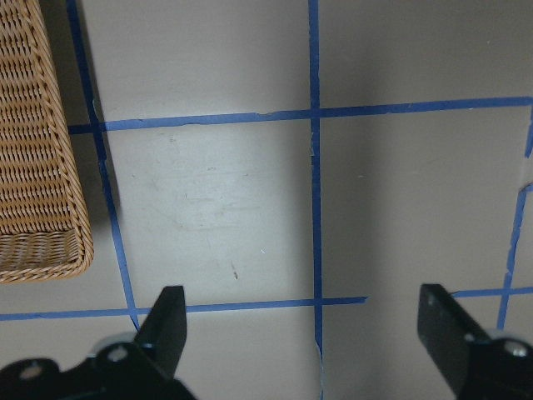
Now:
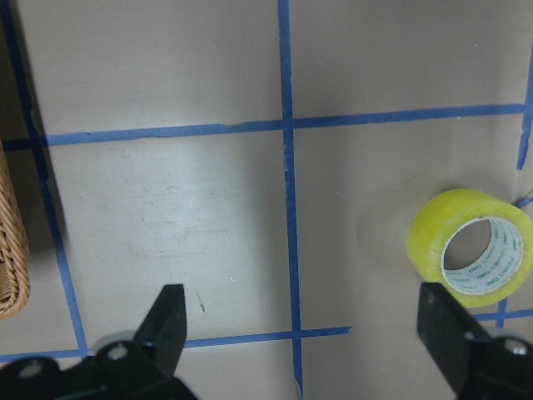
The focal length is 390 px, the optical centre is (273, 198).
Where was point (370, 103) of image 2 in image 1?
[390, 95]
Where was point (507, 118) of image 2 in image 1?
[516, 110]
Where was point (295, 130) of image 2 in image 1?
[321, 119]
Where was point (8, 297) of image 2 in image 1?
[76, 259]
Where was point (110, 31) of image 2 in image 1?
[162, 30]
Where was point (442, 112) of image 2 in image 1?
[456, 104]
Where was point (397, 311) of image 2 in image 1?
[410, 284]
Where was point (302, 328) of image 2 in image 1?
[323, 297]
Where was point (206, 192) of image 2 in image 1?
[241, 173]
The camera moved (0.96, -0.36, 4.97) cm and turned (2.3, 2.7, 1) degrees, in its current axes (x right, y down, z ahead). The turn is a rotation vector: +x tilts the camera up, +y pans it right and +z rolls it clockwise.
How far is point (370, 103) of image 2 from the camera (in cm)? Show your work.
In image 1: (390, 95)
Lens distortion: small
Corrected for the turn = (390, 95) rotated by (-2.3, -2.7, -1) degrees = (368, 111)
Parallax in y = 111 - 103 = 8 px, too small to triangulate
Depth by eye: about 36.9 cm
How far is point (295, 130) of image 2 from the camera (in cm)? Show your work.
In image 1: (321, 119)
Lens distortion: small
Corrected for the turn = (321, 119) rotated by (-2.3, -2.7, -1) degrees = (301, 135)
Parallax in x = 301 - 295 = 6 px, too small to triangulate
Depth by eye: about 37.2 cm
